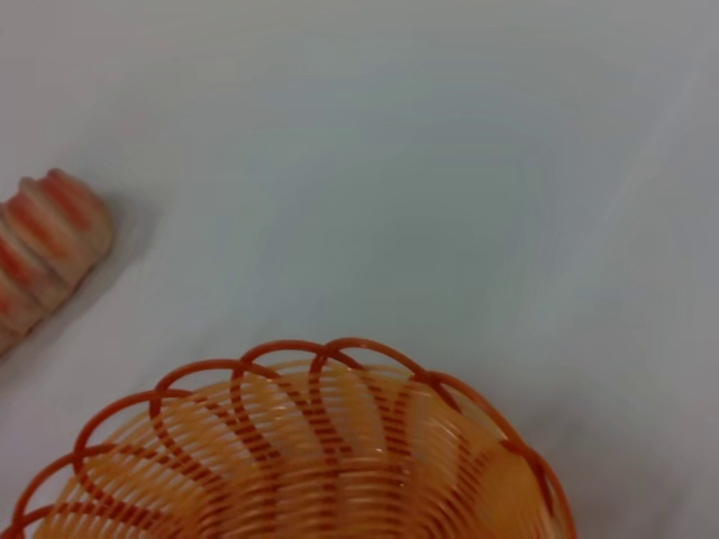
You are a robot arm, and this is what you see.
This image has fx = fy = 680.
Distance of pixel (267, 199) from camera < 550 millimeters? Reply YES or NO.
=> YES
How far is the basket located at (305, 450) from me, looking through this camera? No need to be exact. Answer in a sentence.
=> The basket located at (305, 450) sits 239 millimeters from the camera.
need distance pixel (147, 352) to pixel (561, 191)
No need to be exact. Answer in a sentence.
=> Measured in 3D, the distance from pixel (147, 352) to pixel (561, 191) is 191 millimeters.
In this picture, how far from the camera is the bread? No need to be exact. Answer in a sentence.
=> The bread appears at a camera distance of 320 millimeters.
